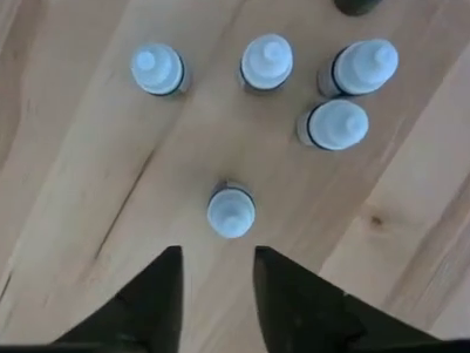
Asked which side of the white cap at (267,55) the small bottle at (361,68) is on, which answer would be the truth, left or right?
right
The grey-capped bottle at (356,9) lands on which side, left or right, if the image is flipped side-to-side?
left
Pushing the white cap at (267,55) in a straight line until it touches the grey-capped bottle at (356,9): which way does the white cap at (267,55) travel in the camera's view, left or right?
right
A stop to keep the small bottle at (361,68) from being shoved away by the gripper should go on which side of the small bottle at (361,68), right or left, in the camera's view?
right
